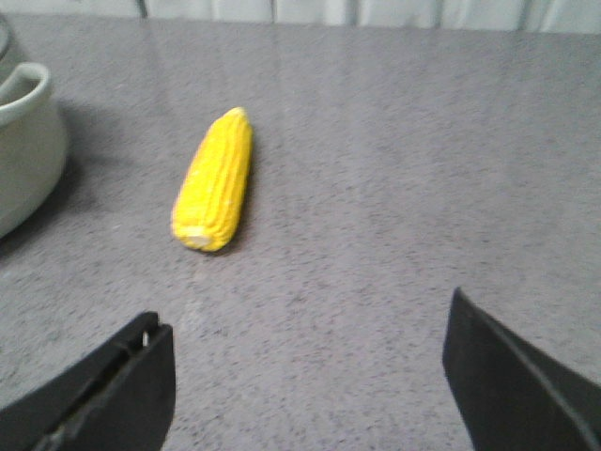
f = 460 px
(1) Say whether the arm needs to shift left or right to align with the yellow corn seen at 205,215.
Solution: Left.
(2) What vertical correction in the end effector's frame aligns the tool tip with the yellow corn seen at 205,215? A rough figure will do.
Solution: 5 cm down.
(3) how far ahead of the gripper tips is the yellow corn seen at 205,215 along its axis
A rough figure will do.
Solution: Roughly 23 cm.
